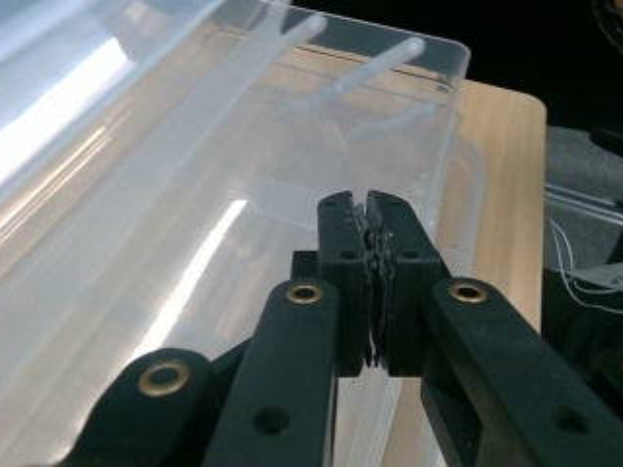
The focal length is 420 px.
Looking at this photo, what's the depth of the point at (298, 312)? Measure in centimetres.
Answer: ~7.3 cm
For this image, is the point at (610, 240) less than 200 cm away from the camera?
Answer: yes
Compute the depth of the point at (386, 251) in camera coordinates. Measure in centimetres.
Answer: ~9.0 cm
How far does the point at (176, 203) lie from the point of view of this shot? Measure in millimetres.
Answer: ~377 mm
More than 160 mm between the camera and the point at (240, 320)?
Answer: yes
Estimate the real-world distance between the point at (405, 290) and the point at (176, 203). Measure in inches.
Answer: ~12.8 in
